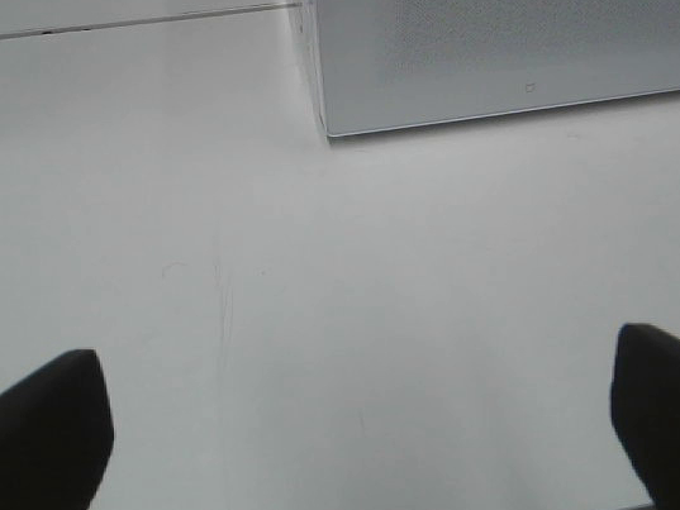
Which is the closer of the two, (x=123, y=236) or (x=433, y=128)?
(x=123, y=236)

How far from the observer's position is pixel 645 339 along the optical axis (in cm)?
10.9

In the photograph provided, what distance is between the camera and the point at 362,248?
466 mm

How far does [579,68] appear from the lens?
0.51 m

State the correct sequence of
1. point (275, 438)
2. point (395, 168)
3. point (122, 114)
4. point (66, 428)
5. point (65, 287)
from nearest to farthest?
point (66, 428), point (275, 438), point (65, 287), point (395, 168), point (122, 114)

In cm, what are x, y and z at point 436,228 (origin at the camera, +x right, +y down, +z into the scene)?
(7.4, -2.0, 47.4)

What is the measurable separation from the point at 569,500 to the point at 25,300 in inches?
14.82

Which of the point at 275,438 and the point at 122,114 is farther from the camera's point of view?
the point at 122,114

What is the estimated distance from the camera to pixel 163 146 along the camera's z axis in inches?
21.73

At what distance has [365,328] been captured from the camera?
42.3 centimetres

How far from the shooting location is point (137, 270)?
466mm

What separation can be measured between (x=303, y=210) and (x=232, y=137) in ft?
0.37

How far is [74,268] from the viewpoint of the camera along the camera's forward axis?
1.542 feet

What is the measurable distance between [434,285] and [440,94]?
6.54 inches

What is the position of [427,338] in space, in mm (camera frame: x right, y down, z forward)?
(58, 55, 415)

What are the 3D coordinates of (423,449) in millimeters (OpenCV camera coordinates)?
(49, 113, 369)

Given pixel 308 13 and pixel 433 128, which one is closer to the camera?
pixel 308 13

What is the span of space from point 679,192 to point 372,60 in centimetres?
26.1

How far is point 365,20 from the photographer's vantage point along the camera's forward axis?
434mm

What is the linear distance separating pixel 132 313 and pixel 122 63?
12.28 inches

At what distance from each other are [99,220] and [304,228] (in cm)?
16.2

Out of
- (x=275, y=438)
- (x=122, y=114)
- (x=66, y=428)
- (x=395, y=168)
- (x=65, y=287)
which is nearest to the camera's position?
(x=66, y=428)

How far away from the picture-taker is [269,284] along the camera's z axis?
1.478 feet
